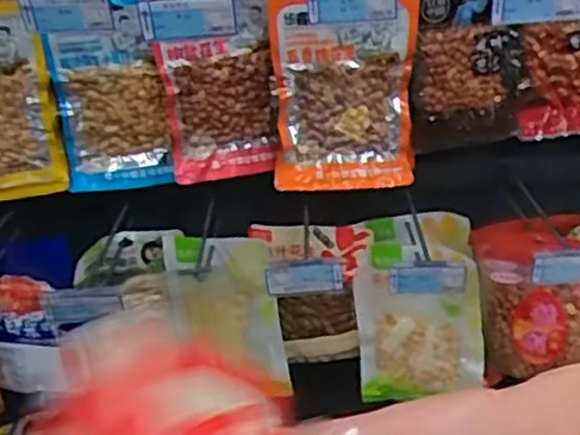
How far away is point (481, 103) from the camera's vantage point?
3.328 ft

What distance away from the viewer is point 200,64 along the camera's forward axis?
96.8 centimetres

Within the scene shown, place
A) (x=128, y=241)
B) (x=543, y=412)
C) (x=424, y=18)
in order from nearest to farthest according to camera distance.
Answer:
(x=543, y=412) < (x=424, y=18) < (x=128, y=241)

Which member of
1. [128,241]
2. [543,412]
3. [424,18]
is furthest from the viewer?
[128,241]

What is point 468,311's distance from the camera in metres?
0.976

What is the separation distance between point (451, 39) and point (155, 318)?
0.554 metres

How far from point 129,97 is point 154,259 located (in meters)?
0.224

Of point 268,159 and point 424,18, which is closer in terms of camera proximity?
point 424,18

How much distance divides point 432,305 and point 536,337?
14.0cm

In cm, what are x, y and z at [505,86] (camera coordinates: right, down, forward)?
(29.4, -17.8, 101.8)

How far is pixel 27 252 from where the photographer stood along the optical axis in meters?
1.013

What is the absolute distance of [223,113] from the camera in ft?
3.267

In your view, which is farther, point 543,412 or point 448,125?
point 448,125

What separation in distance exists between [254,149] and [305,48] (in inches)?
6.85

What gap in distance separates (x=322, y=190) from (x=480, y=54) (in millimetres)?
276

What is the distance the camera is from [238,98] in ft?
3.262

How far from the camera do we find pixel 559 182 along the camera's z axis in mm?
1161

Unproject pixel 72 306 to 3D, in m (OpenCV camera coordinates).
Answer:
(-0.231, 0.094, 0.823)

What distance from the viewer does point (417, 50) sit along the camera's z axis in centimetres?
93.5

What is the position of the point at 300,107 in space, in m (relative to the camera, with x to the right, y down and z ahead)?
(0.014, -0.137, 0.942)

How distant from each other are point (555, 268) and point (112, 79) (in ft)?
1.939

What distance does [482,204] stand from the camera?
1.166m

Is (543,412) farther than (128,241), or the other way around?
(128,241)
